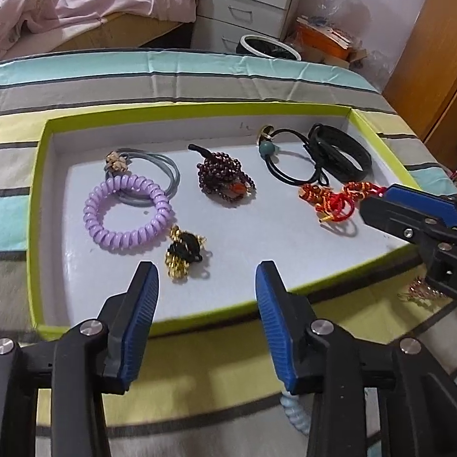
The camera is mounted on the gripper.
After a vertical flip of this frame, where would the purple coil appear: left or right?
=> Left
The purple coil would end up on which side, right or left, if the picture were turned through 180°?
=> Right
